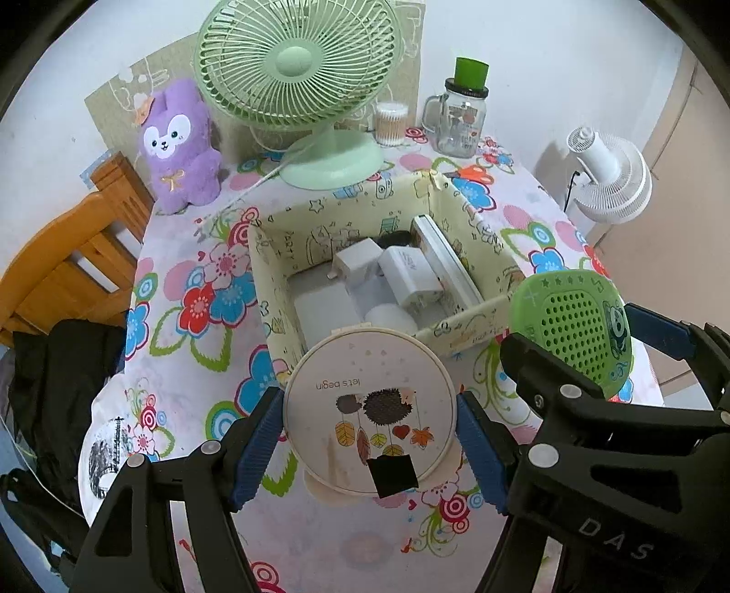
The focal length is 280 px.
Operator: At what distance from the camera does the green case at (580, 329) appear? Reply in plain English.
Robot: Depth: 4.3 inches.
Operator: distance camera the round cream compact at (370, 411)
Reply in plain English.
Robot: The camera is 4.3 inches from the round cream compact at (370, 411).
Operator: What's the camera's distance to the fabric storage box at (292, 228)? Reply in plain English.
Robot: Roughly 9.4 inches from the viewpoint.
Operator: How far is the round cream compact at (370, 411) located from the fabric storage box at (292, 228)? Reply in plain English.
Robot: Somewhere around 7.4 inches.
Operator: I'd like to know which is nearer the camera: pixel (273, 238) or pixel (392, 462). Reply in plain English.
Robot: That would be pixel (392, 462).
